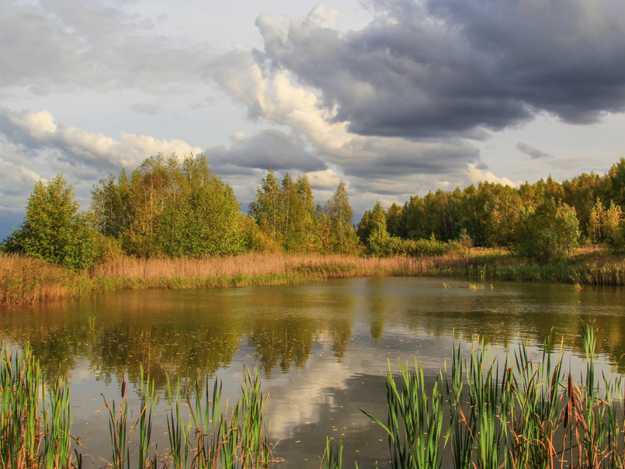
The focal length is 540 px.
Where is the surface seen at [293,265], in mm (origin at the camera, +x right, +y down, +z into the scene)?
(-1127, 1851, 32938)

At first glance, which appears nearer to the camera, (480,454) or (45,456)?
(480,454)

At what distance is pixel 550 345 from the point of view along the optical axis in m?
4.17

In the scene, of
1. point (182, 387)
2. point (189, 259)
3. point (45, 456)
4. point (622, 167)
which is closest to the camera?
point (45, 456)

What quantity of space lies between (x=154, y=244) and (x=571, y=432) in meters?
30.3

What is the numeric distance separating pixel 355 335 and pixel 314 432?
22.1 feet

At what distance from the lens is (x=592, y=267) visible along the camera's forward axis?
27138mm

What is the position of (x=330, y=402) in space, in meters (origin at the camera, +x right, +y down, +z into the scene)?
(0.24, 2.11, 6.83)

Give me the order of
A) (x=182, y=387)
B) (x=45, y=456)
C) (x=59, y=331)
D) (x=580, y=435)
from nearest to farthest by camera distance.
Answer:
(x=45, y=456), (x=580, y=435), (x=182, y=387), (x=59, y=331)

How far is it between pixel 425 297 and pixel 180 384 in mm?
14980

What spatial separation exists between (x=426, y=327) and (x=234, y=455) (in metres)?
9.59

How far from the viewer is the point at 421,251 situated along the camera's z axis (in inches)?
1742

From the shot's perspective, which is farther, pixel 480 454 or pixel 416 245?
pixel 416 245

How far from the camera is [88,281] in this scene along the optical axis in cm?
2232

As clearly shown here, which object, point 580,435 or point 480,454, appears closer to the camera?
point 480,454

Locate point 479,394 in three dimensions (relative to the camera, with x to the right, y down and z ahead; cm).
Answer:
(123, 118, 390)

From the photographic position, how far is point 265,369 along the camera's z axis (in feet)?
28.5

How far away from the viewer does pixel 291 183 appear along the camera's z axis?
51.8 meters

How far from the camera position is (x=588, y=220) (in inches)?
2480

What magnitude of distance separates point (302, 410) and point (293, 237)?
41831mm

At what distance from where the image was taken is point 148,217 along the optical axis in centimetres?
4351

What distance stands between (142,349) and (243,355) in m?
2.07

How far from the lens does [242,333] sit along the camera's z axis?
41.0 feet
